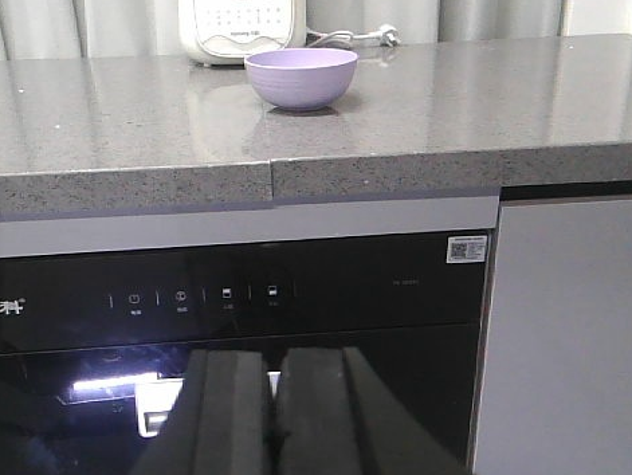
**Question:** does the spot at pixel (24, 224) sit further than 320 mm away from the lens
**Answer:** yep

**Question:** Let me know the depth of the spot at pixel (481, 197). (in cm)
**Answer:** 68.0

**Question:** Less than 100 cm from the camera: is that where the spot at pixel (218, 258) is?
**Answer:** yep

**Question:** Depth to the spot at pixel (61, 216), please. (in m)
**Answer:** 0.631

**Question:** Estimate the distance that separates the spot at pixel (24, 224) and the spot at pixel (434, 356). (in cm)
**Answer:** 45.0

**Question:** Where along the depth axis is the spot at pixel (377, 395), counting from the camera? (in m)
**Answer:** 0.099

